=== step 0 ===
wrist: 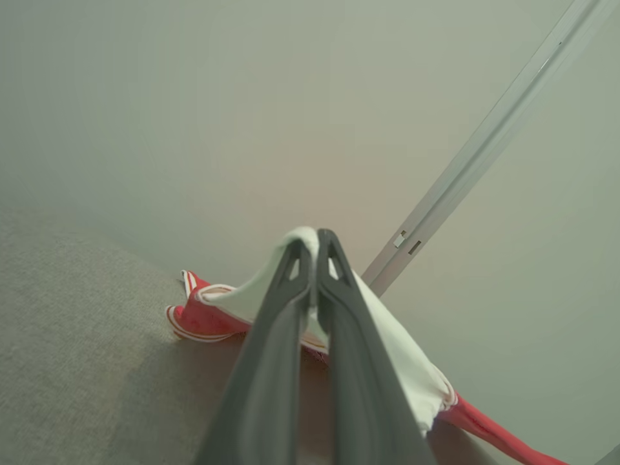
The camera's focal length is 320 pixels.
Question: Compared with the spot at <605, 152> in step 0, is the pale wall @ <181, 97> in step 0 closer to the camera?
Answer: Yes.

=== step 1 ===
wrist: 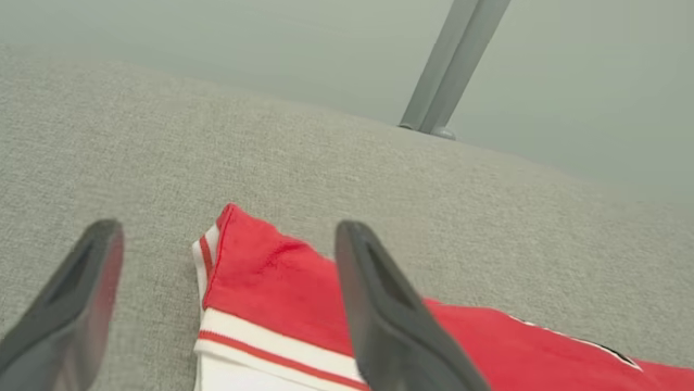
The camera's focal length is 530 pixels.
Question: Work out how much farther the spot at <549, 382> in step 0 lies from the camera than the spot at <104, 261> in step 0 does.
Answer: 54.0 cm.

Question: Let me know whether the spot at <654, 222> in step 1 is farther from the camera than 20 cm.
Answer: Yes.

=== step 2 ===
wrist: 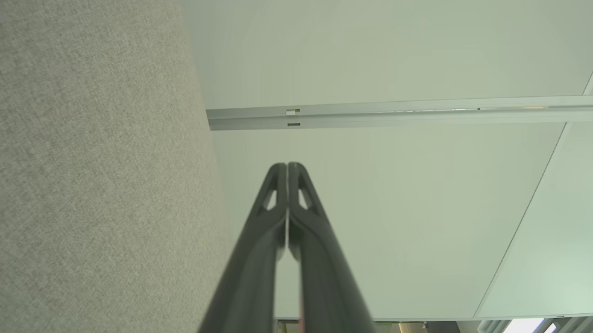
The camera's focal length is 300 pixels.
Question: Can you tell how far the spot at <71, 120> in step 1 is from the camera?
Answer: 31.3 cm.

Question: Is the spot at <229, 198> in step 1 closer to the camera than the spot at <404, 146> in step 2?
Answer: Yes.

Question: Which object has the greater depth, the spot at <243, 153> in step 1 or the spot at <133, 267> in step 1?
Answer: The spot at <243, 153> in step 1.

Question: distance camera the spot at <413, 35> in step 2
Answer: 66.1 cm.

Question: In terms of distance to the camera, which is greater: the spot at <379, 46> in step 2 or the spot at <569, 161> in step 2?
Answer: The spot at <569, 161> in step 2.

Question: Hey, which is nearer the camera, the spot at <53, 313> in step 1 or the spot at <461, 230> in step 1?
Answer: The spot at <53, 313> in step 1.

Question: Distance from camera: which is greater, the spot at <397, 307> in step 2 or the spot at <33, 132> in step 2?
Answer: The spot at <397, 307> in step 2.

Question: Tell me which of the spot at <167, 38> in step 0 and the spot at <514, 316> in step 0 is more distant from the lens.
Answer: The spot at <514, 316> in step 0.

